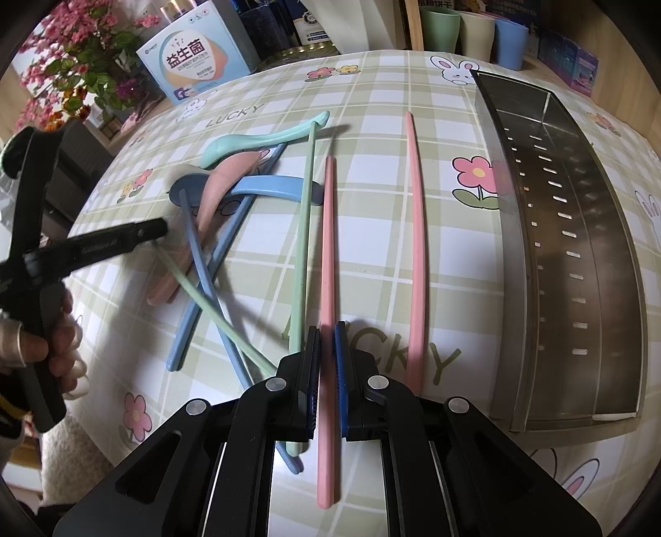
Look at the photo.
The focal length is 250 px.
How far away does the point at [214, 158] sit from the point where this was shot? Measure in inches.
Around 8.5 in
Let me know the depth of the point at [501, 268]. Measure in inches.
Around 4.8 in
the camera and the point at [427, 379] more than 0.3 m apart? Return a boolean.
False
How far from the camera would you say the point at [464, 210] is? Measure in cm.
Around 14.2 cm
